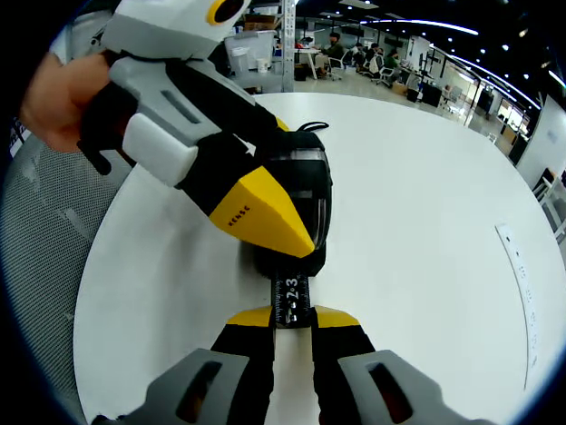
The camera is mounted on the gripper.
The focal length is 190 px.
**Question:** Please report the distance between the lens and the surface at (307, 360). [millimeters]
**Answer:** 100 millimeters

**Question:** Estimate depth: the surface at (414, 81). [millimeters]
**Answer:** 2959 millimeters

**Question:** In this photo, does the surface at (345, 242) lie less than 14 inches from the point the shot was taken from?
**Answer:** yes

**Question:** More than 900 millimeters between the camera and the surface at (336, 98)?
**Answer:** no

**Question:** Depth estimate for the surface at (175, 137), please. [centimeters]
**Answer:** 5.8 centimeters

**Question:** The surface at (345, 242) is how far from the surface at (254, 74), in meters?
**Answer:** 1.051 meters

